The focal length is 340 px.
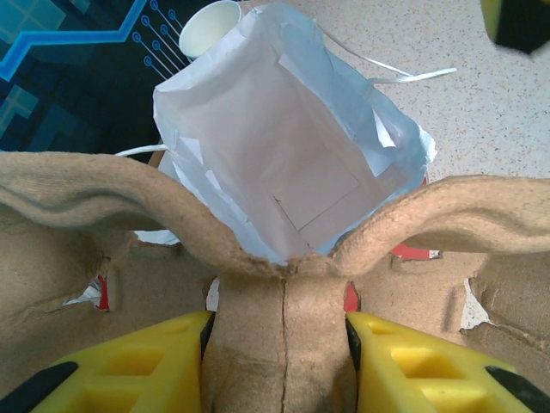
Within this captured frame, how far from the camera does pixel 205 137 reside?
0.328 metres

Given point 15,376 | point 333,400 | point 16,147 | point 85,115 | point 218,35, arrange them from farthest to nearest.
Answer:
1. point 85,115
2. point 16,147
3. point 218,35
4. point 15,376
5. point 333,400

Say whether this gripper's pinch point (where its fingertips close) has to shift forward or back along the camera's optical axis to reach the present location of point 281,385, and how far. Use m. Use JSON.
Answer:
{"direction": "back", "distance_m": 0.027}

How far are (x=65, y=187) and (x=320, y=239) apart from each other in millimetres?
405

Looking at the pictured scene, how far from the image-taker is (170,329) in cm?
7.8

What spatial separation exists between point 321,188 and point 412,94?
18.8 cm

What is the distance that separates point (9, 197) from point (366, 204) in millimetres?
417

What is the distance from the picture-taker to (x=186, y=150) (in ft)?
0.944

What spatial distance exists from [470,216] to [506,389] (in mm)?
32

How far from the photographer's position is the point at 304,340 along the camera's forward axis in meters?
0.067

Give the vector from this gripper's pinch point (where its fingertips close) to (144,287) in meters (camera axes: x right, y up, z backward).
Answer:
(-0.040, 0.010, -0.006)

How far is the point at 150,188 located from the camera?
64 millimetres

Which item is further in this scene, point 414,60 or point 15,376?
point 414,60

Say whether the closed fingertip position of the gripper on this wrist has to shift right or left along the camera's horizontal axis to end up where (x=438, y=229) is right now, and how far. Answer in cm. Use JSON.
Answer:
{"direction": "right", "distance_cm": 3.5}

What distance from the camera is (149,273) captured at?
0.098 m

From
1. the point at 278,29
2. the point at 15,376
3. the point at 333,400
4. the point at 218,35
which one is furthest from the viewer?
the point at 218,35

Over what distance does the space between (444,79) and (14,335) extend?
1.753ft

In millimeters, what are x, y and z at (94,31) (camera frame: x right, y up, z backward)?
(-285, 277, -525)

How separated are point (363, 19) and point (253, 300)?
619 millimetres

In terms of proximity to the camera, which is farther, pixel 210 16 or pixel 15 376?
pixel 210 16

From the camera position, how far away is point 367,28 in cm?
55.4

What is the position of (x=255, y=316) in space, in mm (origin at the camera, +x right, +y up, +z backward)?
(-4, -22, -68)

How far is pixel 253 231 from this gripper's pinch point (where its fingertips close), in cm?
16.3

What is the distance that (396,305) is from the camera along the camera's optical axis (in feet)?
0.321

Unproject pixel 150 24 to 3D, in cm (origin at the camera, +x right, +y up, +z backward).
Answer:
(-22.7, 33.2, -60.6)

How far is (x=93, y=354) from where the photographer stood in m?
0.067
